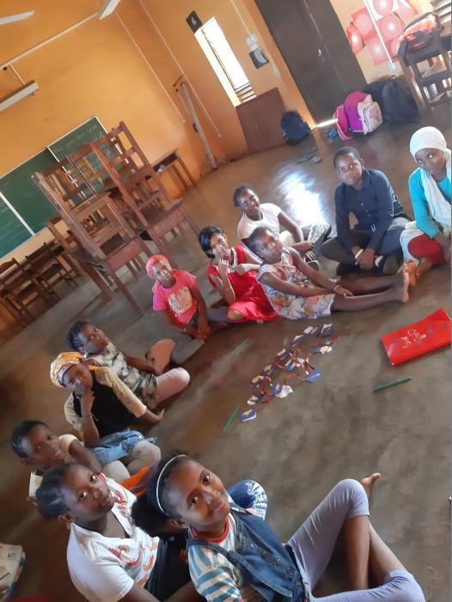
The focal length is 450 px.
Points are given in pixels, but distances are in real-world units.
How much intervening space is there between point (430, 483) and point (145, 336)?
3340mm

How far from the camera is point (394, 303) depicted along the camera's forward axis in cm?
292

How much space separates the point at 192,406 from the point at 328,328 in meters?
1.16

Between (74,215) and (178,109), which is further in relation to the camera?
(178,109)

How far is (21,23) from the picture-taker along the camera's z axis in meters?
8.34

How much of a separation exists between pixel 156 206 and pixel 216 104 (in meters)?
3.65

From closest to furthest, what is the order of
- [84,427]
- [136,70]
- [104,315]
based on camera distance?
[84,427], [104,315], [136,70]

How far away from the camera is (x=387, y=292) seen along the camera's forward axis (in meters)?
2.93

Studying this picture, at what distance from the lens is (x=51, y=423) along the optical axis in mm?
4195

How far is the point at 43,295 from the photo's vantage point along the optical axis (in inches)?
311

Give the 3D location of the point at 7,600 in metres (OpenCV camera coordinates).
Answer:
(-1.25, 1.71, 2.56)

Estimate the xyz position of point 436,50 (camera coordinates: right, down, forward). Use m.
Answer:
(2.42, -2.87, 5.13)

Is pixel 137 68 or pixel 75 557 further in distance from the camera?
pixel 137 68

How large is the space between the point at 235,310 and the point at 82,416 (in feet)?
4.67

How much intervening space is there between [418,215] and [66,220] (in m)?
3.87

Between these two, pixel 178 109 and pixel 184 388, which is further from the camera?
pixel 178 109

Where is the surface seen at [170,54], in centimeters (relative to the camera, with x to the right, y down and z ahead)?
(-123, -547, 995)

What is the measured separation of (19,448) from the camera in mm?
2422

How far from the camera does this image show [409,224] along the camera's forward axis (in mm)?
2998

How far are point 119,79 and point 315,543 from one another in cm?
1006

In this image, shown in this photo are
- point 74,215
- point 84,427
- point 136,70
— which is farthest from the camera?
point 136,70

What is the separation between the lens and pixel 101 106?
9391 mm

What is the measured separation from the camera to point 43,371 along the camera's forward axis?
217 inches
